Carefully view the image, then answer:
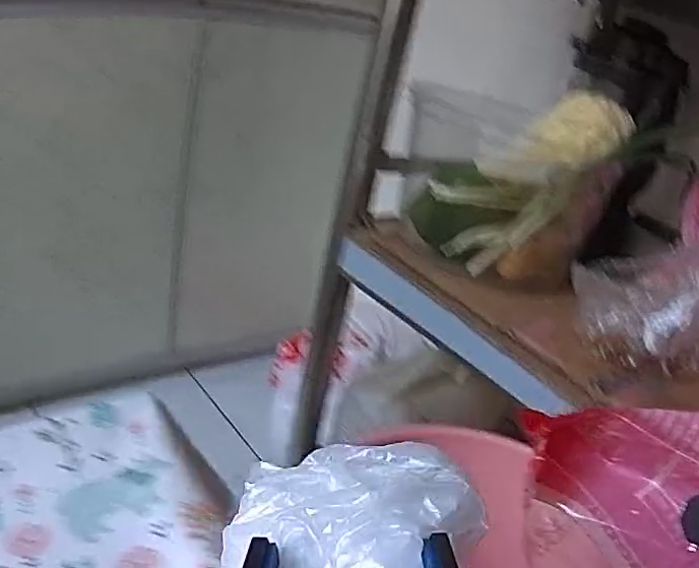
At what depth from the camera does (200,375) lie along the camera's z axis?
122.3cm

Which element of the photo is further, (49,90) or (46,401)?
(46,401)

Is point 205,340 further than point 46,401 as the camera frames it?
Yes

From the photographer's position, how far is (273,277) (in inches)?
48.58

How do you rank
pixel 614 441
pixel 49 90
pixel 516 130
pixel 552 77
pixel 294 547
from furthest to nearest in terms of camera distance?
1. pixel 552 77
2. pixel 49 90
3. pixel 516 130
4. pixel 614 441
5. pixel 294 547

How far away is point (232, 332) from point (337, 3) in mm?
663

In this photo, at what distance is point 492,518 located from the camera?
40.3 centimetres

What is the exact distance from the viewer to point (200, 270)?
112.0 cm

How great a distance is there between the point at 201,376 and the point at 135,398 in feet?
2.895

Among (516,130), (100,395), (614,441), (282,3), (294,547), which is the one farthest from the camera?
(100,395)

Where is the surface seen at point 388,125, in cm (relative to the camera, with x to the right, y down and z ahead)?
(3.9, -16.1, 62.0)

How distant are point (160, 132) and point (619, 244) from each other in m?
0.695

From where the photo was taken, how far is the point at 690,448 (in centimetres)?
18.5

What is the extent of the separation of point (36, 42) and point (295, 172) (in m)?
0.531

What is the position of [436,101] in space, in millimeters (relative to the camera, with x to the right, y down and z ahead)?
(77, -167, 548)

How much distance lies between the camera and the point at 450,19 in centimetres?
101.8

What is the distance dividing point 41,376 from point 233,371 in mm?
397

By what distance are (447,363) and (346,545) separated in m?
0.604

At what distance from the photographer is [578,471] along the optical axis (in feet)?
0.679

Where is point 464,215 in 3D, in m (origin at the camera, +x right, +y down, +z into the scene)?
(0.103, -0.063, 0.560)

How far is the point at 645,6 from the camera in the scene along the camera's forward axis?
2.389 feet

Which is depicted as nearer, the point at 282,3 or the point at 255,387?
the point at 282,3

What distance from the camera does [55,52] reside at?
0.792 meters
